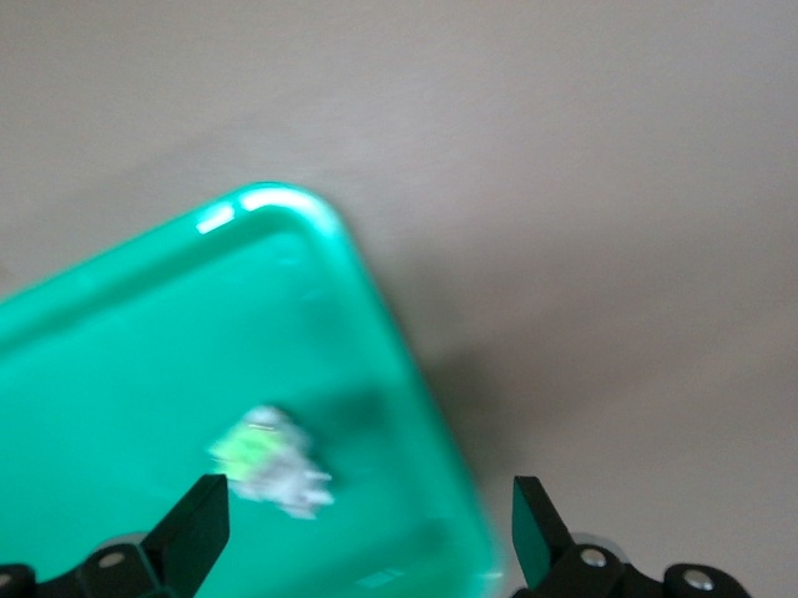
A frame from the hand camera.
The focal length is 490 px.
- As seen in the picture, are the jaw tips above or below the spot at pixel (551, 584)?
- above
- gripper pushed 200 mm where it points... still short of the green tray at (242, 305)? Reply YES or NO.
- NO
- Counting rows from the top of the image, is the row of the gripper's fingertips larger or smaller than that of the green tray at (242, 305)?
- larger
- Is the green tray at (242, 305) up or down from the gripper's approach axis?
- up
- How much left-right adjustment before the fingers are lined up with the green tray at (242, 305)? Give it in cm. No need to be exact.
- 8 cm left
